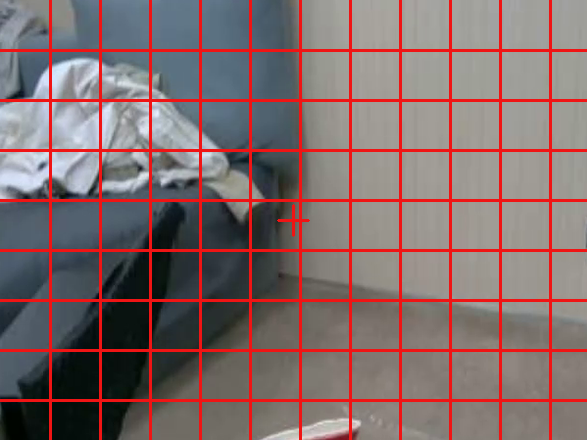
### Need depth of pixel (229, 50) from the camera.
Along the camera's viewing axis, pixel (229, 50) is 1.166 m out.

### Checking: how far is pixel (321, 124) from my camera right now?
Pixel (321, 124) is at a depth of 1.241 m.

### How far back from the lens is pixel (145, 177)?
From the lens, pixel (145, 177) is about 1.088 m away.

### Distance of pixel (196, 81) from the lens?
The camera sees pixel (196, 81) at a depth of 1.204 m.

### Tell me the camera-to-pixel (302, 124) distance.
Pixel (302, 124) is at a depth of 1.269 m.

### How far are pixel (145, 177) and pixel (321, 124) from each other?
The straight-line distance between pixel (145, 177) and pixel (321, 124) is 0.438 m.

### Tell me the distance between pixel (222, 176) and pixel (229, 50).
A straight line from pixel (222, 176) to pixel (229, 50) would be 0.235 m long.

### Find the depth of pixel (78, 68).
The camera sees pixel (78, 68) at a depth of 1.120 m.

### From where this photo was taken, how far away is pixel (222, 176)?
The camera sees pixel (222, 176) at a depth of 1.112 m.

